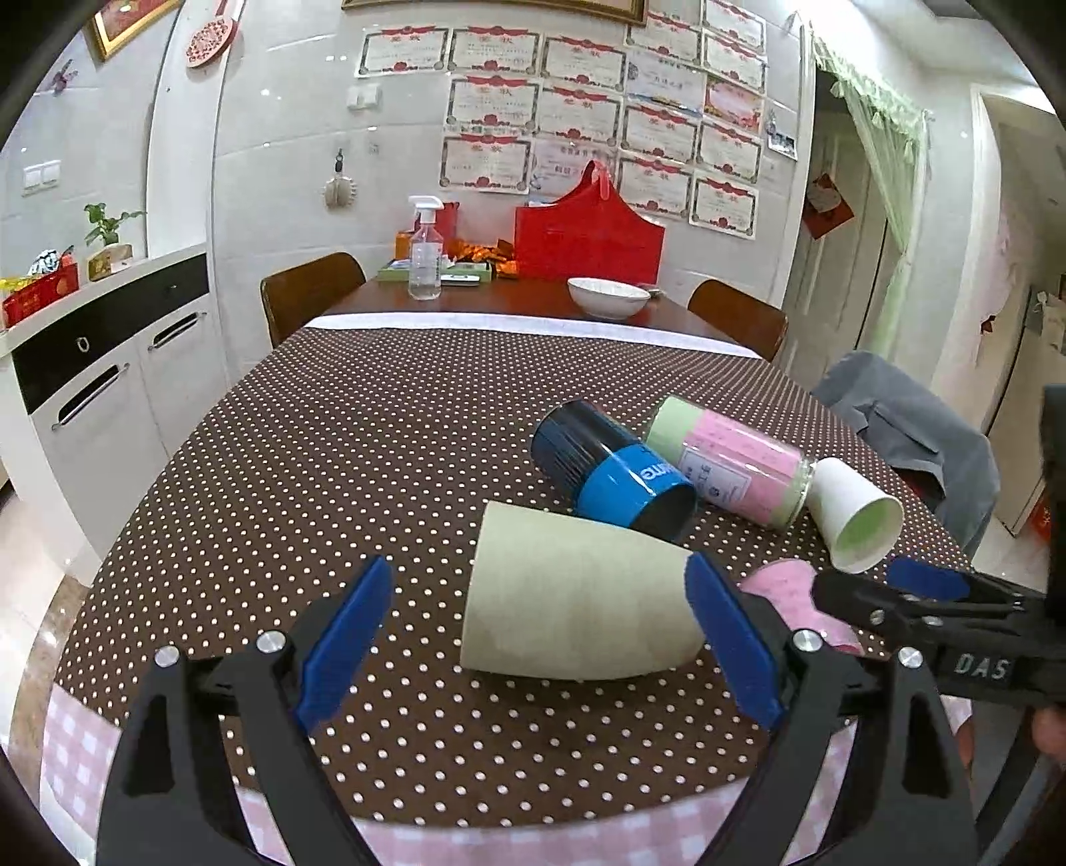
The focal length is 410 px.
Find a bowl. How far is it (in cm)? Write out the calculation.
Pixel: (605, 299)
Endpoints: (569, 293), (644, 305)
Span in the image = √((644 - 569)² + (305 - 293)²) = 76 px
Real span ≈ 14.6 cm
Distance from the camera = focal length · real span / span in the image = 410 · 14.6 / 76 = 78.8 cm
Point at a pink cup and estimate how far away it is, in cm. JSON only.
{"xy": [786, 581], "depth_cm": 17.7}
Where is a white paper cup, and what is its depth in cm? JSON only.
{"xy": [860, 521], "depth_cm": 26.1}
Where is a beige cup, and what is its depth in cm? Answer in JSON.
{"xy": [564, 597], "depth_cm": 14.7}
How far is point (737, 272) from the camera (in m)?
1.288
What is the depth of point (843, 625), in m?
0.144
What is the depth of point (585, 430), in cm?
26.7
